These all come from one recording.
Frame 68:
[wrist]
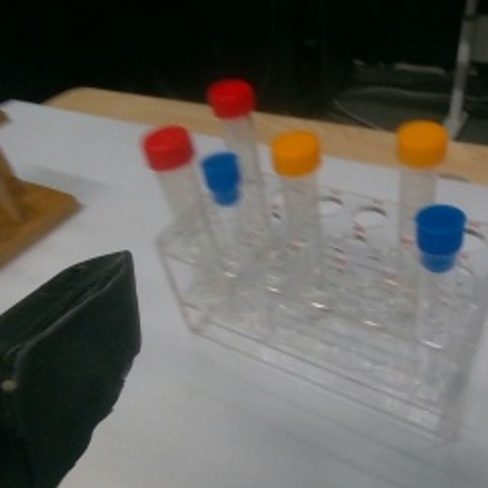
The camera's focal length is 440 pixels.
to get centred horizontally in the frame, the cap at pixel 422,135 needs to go left.
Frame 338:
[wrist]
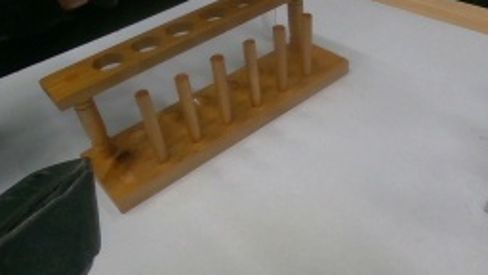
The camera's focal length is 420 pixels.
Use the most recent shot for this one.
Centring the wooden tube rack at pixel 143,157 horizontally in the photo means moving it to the right.
